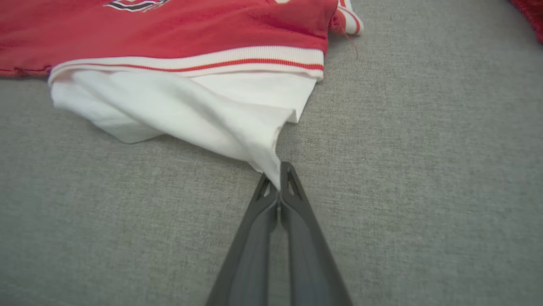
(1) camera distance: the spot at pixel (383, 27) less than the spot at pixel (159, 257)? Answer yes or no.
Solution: No
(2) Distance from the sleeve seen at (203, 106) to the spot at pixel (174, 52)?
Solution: 58 mm
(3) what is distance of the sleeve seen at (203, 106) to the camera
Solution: 105 mm
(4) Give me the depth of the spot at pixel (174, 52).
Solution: 133 mm
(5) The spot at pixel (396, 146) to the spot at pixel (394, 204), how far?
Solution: 29 mm
